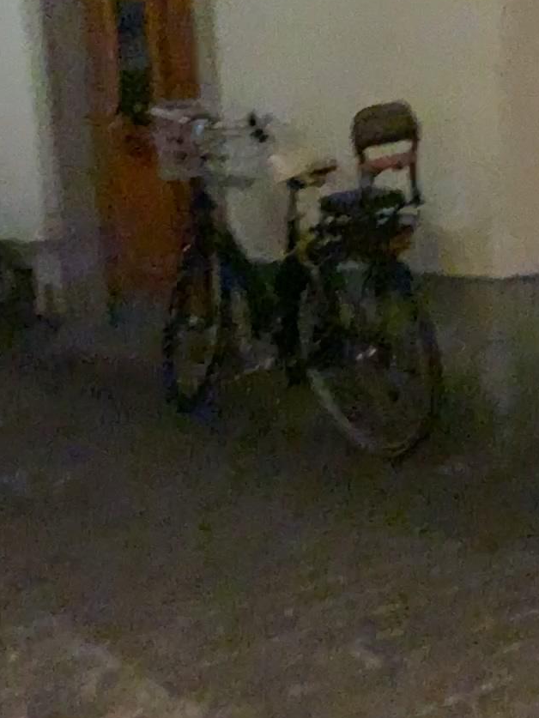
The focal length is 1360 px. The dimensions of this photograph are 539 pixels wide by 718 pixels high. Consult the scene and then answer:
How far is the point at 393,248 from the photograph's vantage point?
431 centimetres

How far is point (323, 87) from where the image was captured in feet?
15.4

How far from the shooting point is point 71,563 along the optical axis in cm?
343

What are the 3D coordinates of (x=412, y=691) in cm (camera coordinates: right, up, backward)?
(28, -65, -261)

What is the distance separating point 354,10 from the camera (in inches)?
177

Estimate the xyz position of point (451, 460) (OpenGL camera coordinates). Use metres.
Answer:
(0.54, -0.30, -4.01)

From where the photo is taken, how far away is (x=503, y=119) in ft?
13.2

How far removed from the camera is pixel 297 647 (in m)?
2.85

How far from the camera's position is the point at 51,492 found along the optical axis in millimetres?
4028

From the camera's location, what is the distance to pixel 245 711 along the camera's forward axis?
101 inches

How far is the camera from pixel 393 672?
2.70m

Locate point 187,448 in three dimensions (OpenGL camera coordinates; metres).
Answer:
(-0.26, -0.29, -4.38)
